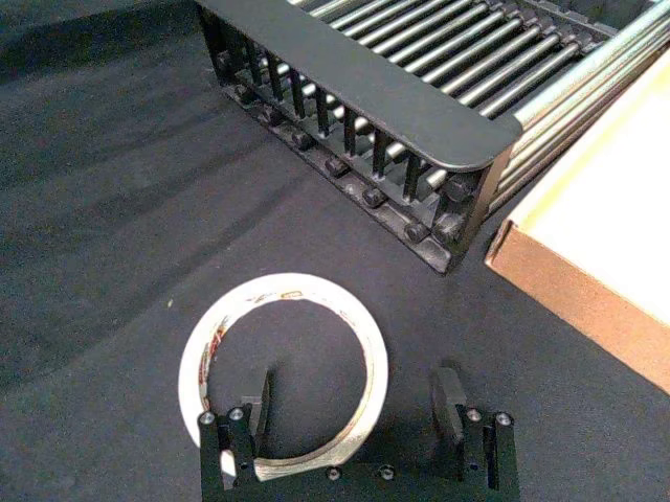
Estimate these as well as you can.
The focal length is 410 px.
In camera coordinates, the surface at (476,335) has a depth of 0.196 meters.
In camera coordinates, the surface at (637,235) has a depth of 0.220 meters.
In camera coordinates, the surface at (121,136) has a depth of 0.285 meters.
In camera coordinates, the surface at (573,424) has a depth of 0.173 meters.
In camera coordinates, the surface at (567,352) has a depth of 0.189 meters.
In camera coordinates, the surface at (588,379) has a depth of 0.182 meters.
